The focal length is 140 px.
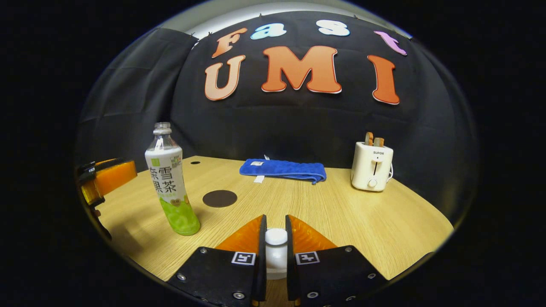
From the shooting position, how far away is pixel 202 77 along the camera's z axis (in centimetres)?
62.1

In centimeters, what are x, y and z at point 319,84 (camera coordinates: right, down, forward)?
(19.8, -35.4, 48.8)

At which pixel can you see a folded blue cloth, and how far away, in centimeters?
(283, 169), 50.7 centimeters

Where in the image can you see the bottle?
[171,188]

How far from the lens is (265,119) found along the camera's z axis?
61.3 centimetres

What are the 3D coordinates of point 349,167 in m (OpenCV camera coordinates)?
(0.355, 0.056, 0.570)

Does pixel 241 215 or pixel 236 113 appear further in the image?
pixel 236 113

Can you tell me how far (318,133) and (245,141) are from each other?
1.177ft

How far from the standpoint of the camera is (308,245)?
8.3 centimetres

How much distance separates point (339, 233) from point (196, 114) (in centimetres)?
89.7

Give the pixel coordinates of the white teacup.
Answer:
(276, 262)

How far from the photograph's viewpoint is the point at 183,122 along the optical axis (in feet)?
2.292

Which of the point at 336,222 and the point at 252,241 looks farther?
the point at 336,222

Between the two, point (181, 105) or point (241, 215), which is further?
point (181, 105)

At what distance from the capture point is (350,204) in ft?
0.935

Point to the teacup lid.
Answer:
(276, 236)

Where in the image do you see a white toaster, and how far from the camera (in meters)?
(372, 166), 0.326 meters

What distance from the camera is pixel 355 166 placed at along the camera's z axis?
1.338ft

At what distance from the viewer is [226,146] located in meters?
0.716

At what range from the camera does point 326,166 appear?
60.3 cm

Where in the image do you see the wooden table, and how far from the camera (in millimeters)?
(341, 213), 252 millimeters

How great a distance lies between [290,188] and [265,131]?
34.9 centimetres

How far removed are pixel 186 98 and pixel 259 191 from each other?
77.8 cm
